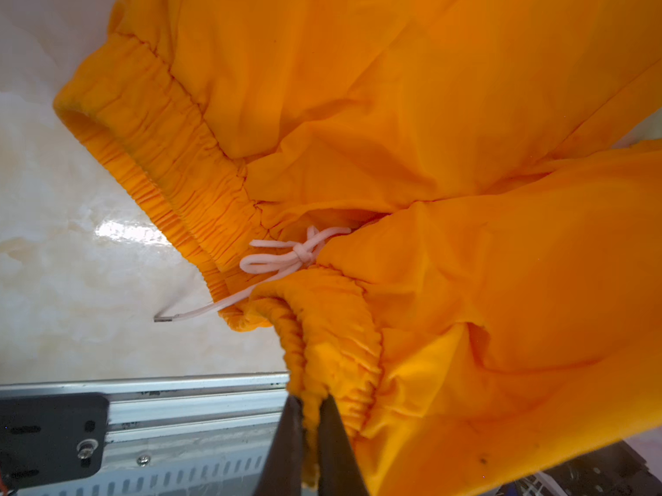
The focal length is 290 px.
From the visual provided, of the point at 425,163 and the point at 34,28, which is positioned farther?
the point at 425,163

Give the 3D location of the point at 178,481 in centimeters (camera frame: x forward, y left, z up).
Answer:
(26.5, 14.2, -20.4)

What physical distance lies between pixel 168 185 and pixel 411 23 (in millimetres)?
152

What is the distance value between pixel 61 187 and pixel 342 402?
0.17m

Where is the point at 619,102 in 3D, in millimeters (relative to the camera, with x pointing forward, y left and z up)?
(251, -230, 109)

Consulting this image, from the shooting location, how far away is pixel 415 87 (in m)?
0.17

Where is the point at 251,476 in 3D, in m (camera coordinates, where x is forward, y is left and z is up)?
(0.309, 0.085, -0.228)

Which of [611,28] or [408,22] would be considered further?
[611,28]

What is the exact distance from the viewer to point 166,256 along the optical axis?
0.603ft

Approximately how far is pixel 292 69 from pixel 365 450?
0.16 m

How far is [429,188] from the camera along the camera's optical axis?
197 millimetres

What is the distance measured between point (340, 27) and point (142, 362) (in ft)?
0.79

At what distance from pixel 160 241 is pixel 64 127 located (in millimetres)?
72

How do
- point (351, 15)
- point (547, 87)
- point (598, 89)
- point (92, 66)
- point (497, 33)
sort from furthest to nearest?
point (598, 89)
point (547, 87)
point (497, 33)
point (351, 15)
point (92, 66)

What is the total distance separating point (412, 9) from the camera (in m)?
0.16

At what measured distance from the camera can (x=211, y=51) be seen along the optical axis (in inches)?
5.07

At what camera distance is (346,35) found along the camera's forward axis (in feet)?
0.50

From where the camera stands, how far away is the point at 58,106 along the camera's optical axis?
0.11 meters

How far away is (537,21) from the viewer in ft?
0.64

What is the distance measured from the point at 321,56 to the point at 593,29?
0.20m

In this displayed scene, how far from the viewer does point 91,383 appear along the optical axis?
19.5 centimetres

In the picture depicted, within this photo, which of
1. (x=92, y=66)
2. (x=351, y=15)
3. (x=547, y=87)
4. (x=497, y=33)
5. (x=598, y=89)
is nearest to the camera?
(x=92, y=66)

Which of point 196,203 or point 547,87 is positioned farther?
point 547,87
